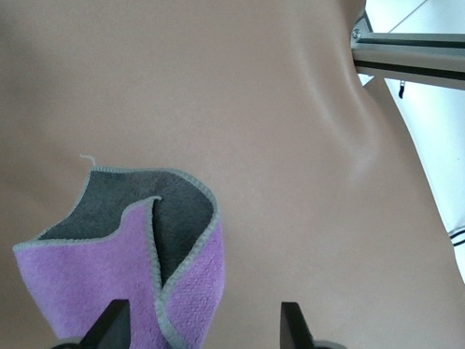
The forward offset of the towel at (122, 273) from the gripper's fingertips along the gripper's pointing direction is 1.9 centimeters.
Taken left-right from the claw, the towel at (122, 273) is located 4.3 centimeters to the left.
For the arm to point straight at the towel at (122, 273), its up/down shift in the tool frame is 2.0 centimeters up.
